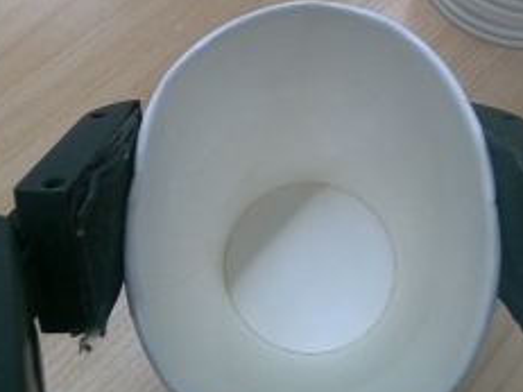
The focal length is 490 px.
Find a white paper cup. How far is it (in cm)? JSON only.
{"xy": [315, 245], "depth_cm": 14.5}
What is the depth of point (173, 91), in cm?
9.0
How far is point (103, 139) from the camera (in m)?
0.08
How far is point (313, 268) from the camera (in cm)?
14.1
